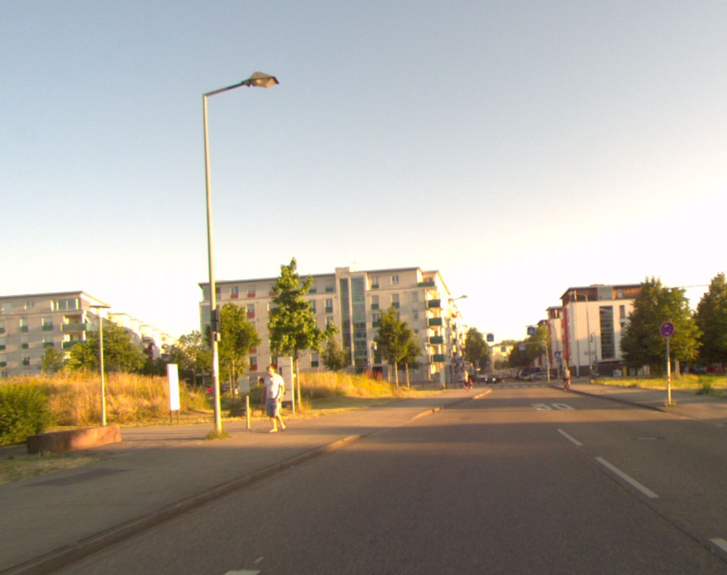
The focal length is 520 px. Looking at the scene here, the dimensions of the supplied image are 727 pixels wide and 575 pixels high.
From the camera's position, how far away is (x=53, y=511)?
6.99 m

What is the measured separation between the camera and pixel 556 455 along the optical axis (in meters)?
9.08

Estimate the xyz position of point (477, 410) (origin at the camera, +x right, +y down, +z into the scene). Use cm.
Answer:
(478, 505, 2057)

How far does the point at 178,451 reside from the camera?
11.8 meters

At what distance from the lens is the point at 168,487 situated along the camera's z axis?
8000 millimetres

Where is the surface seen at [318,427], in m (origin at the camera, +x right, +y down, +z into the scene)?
(-1.27, 4.28, 16.02)

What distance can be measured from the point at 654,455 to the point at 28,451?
14.1m

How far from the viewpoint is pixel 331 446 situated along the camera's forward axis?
11433mm

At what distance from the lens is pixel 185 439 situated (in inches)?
570

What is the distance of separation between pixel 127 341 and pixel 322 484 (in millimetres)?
45942

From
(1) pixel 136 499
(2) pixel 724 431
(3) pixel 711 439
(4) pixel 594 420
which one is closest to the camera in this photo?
(1) pixel 136 499

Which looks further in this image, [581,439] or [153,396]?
[153,396]

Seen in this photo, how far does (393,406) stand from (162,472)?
15.8 meters

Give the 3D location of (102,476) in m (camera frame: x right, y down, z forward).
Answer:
(-4.16, 3.17, 9.34)

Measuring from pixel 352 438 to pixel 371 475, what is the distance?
4.83m

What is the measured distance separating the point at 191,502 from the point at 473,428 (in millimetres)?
9305

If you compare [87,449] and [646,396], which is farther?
[646,396]

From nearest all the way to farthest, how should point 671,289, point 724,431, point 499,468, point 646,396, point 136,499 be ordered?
point 136,499 < point 499,468 < point 724,431 < point 646,396 < point 671,289

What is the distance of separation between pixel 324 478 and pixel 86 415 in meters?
17.3

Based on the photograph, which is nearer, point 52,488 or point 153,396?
point 52,488

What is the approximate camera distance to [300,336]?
68.4ft

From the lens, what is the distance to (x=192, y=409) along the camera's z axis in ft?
79.2

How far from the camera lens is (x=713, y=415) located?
46.1 feet
